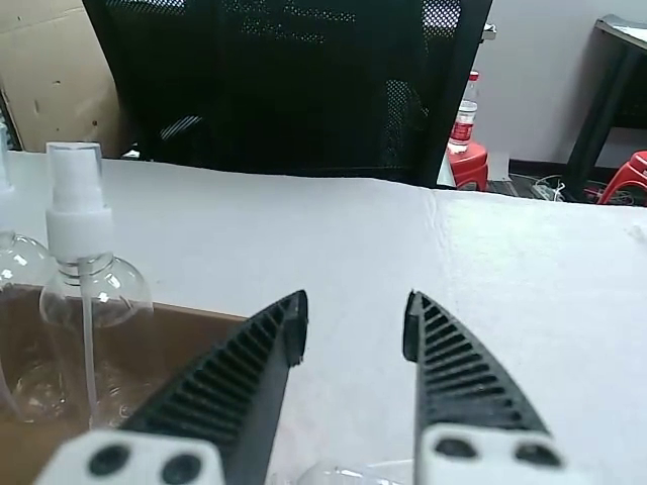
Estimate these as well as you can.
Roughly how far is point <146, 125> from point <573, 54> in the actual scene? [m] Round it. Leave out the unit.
1.84
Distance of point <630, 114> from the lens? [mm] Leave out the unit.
1896
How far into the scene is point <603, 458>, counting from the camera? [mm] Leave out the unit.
255
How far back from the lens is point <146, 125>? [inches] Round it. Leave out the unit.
25
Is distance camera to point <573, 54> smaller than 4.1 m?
Yep.
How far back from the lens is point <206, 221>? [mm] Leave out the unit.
402
